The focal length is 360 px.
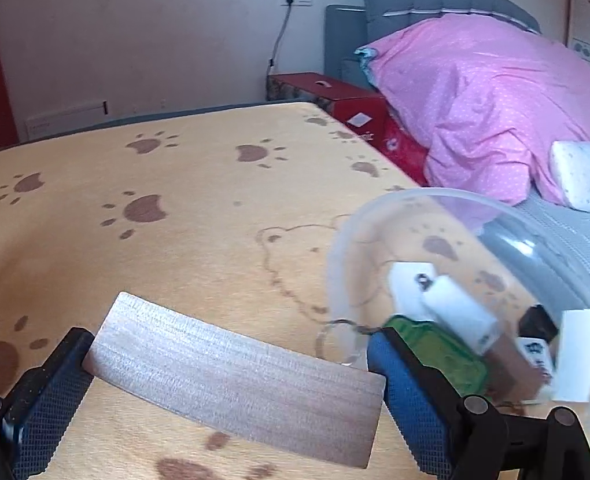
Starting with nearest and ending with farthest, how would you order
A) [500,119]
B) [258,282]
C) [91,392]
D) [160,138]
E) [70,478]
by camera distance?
[70,478] < [91,392] < [258,282] < [160,138] < [500,119]

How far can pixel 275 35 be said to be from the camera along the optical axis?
1.53 m

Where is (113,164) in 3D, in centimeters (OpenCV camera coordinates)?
(-19.8, -8.4, 35.1)

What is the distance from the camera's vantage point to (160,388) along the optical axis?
0.09 meters

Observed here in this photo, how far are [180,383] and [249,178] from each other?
27.2cm

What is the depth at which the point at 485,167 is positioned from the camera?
3.337 ft

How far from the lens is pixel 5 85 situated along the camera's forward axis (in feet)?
3.47

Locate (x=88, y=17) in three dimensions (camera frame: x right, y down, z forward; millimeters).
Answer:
(-838, -963, 1114)

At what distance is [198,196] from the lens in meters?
0.31

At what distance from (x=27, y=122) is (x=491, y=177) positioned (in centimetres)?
189.6

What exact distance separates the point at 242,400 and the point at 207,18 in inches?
65.91

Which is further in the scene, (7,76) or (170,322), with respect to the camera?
(7,76)

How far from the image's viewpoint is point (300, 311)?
0.736 ft

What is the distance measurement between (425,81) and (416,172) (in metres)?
0.35

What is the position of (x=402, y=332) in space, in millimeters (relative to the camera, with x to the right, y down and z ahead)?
(56, 46, 171)

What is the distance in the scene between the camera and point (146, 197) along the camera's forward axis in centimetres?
30.5

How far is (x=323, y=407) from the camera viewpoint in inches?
3.77

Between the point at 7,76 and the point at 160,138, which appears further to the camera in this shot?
the point at 7,76

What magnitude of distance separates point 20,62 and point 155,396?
1.71 m

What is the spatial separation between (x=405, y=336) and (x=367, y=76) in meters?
1.55

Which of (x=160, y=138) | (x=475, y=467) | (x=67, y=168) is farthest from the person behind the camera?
(x=160, y=138)

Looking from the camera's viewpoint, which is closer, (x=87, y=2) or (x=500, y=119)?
(x=500, y=119)

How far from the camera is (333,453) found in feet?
0.29
